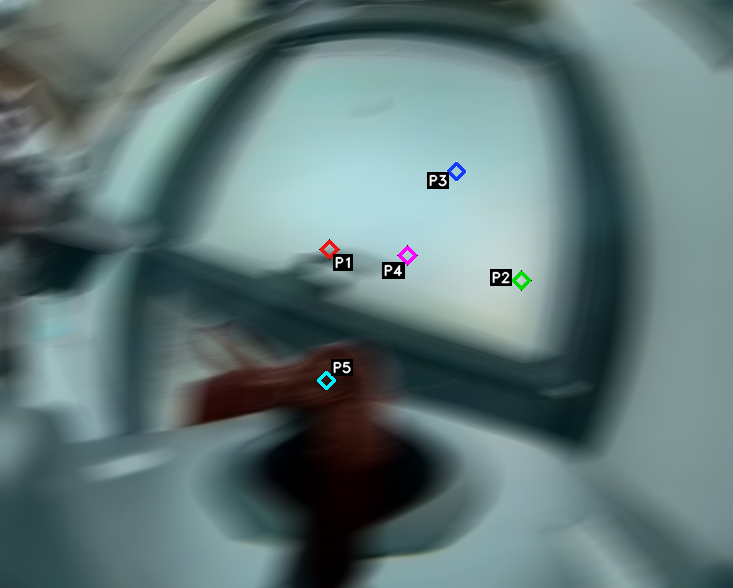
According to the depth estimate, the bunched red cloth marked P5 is 61 mm from the camera.
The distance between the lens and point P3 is 342 mm.
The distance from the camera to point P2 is 304 mm.
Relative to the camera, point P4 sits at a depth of 338 mm.
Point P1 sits 361 mm from the camera.
